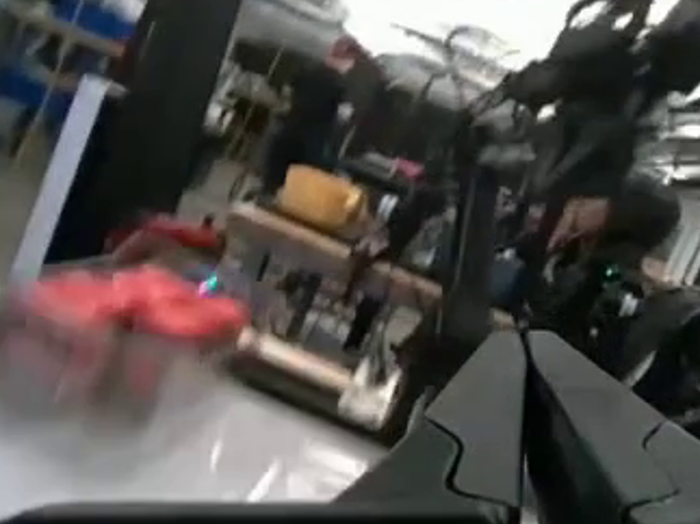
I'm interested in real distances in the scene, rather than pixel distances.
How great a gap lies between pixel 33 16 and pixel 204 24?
1.899 m

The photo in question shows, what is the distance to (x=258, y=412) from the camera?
717mm

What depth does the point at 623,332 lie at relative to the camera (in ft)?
5.961

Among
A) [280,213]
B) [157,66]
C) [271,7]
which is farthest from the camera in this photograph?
[271,7]

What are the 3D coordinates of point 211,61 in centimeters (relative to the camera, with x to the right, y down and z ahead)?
(-65.1, -96.7, 349.7)

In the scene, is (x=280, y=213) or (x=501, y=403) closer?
(x=501, y=403)

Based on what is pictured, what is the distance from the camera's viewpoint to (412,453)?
67mm

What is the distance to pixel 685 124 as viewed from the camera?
0.447 meters

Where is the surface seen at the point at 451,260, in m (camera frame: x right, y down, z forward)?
(0.111, -0.001, 0.749)

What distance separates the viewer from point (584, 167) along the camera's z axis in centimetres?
45.9

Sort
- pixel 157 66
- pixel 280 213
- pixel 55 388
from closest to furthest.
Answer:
pixel 55 388 → pixel 280 213 → pixel 157 66

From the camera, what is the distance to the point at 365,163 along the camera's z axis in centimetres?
339.5

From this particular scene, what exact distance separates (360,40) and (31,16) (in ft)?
6.734

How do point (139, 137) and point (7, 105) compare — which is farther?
point (7, 105)

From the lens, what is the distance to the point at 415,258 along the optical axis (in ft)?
5.993

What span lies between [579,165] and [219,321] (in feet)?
1.204

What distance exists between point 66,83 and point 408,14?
2.256 metres

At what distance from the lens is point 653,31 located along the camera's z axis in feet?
1.589

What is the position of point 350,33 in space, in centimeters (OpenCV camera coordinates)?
(1.1, -149.7, 461.0)

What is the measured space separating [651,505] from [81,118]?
3174 mm

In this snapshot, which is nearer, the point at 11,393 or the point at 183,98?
the point at 11,393

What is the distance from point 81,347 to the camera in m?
0.540

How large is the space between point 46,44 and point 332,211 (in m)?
3.391
